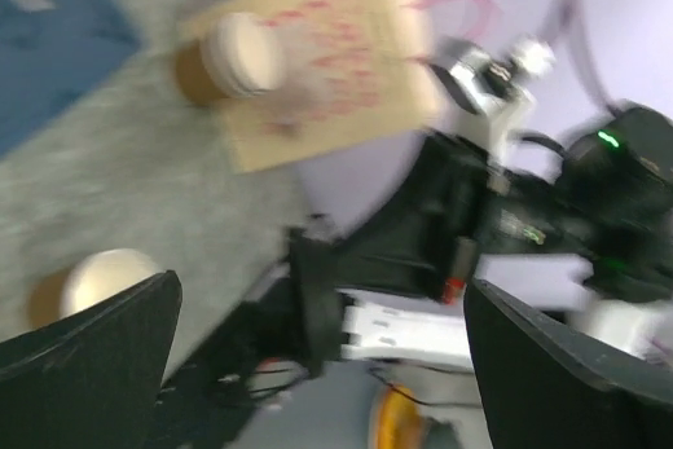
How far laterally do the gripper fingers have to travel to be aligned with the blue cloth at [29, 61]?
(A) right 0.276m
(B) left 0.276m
(B) left 0.276m
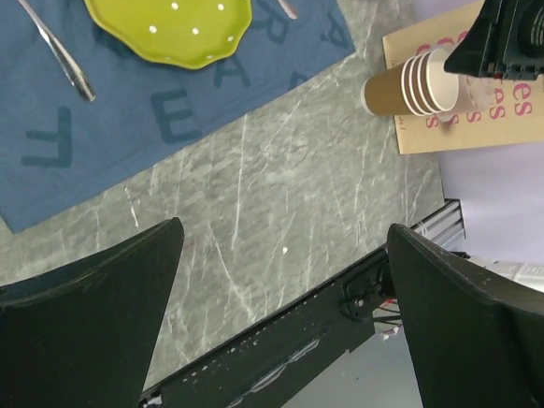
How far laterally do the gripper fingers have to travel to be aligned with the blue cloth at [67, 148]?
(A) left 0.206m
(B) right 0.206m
(A) left 0.206m
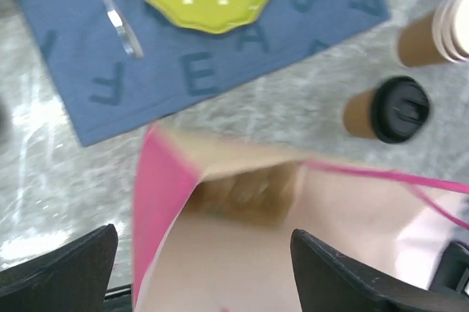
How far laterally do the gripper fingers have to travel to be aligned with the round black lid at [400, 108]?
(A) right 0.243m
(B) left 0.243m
(A) right 0.243m
